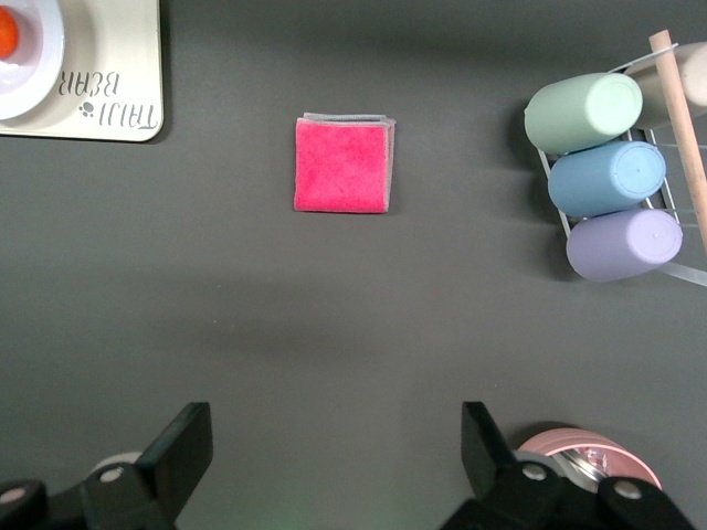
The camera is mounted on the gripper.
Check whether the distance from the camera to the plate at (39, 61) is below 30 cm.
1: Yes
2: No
2
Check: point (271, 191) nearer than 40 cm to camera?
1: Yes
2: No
2
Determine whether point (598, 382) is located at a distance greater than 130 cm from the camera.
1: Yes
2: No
2
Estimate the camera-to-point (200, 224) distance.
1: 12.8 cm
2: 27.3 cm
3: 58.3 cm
3
